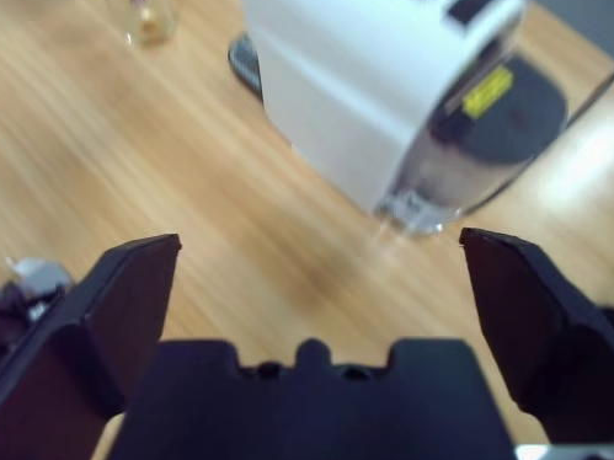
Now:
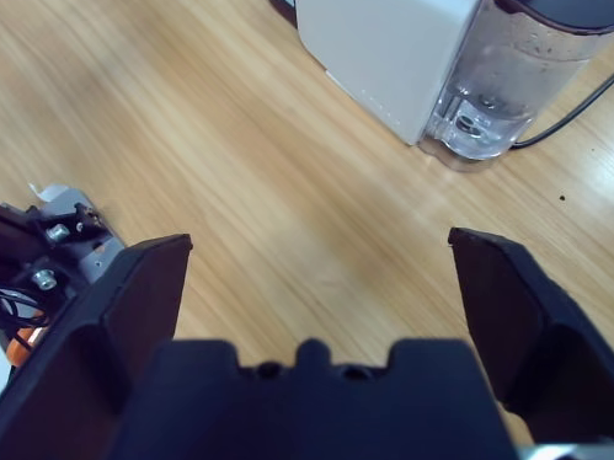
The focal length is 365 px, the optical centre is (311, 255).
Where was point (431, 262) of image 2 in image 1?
[389, 323]
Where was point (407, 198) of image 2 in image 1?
[366, 264]
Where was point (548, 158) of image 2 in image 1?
[485, 224]
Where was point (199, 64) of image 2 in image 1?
[171, 137]
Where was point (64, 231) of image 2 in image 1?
[44, 311]
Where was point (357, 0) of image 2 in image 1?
[317, 103]
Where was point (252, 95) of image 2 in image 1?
[223, 167]
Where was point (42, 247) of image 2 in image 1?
[24, 327]
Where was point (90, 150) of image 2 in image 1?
[64, 222]
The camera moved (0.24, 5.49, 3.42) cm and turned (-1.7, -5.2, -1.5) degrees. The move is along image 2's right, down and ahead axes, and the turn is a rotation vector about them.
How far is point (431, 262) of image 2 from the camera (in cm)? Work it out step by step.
In image 1: (389, 323)
Lens distortion: small
Without the rotation = (389, 323) rotated by (1.7, 5.2, 1.5) degrees = (422, 316)
Parallax in y = 316 - 262 = 54 px
Pixels from centre = 316 - 255 = 61 px
Depth = (focal length · move down - pixels from centre · move ahead) / parallax = (365 · 5.49 - 61 · 3.42) / 54 = (2003.85 - 208.62) / 54 = 1795.23 / 54 = 33.2 cm
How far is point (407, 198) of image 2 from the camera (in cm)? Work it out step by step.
In image 1: (366, 264)
Lens distortion: small
Without the rotation = (366, 264) rotated by (1.7, 5.2, 1.5) degrees = (400, 255)
Parallax in y = 255 - 198 = 57 px
Pixels from centre = 255 - 255 = 0 px
Depth = (focal length · move down - pixels from centre · move ahead) / parallax = (365 · 5.49 - 0 · 3.42) / 57 = (2003.85 - 0) / 57 = 2003.85 / 57 = 35.2 cm
